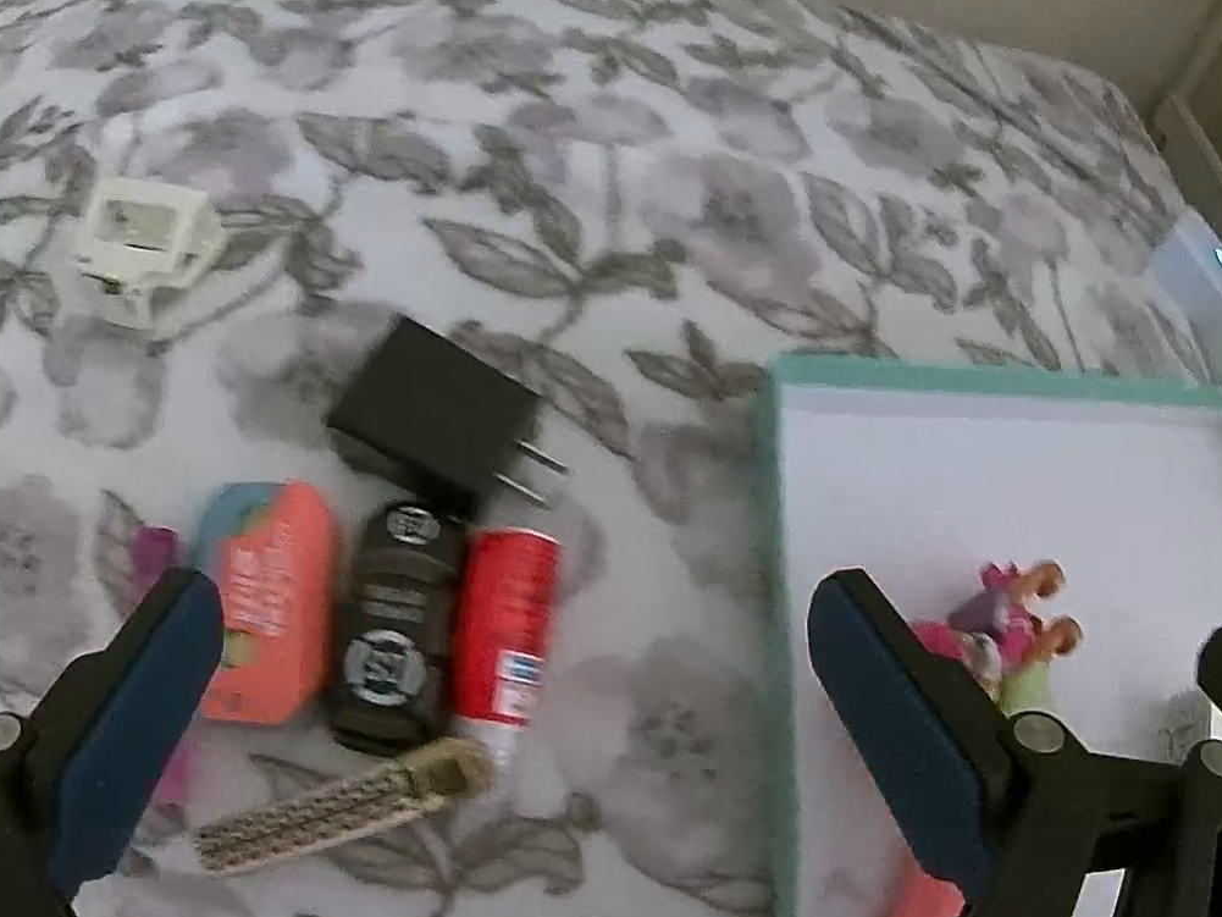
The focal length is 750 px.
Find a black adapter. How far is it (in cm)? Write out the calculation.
Location: (429, 418)
Edges: (415, 493), (493, 367)
Size in the image = sqrt((493 - 415)^2 + (493 - 367)^2) = 148 px
Real size: about 4.2 cm
Depth = focal length * real size / size in the image = 750 * 4.2 / 148 = 21.3 cm
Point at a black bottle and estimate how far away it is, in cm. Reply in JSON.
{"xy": [394, 611], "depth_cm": 18.1}
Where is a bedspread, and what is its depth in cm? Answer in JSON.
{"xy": [571, 242], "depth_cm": 27.7}
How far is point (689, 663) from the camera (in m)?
0.20
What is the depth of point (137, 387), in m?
0.24
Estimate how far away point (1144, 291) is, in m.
0.28
